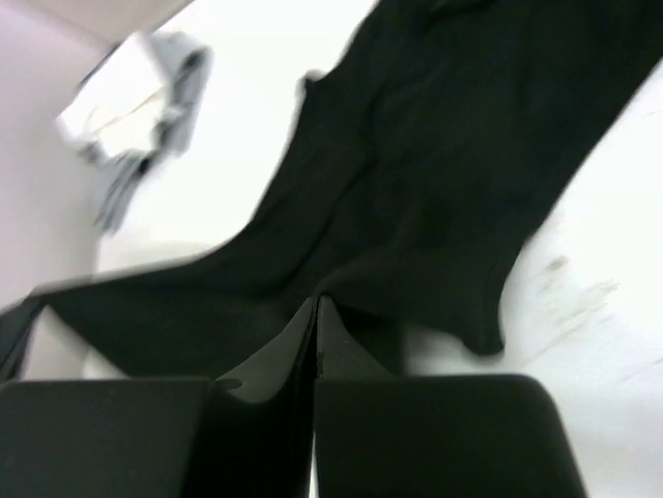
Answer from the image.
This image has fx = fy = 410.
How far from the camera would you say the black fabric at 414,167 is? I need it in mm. around 327 mm
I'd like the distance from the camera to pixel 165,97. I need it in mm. around 550 mm
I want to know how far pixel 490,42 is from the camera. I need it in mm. around 304 mm
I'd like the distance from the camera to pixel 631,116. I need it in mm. around 244 mm
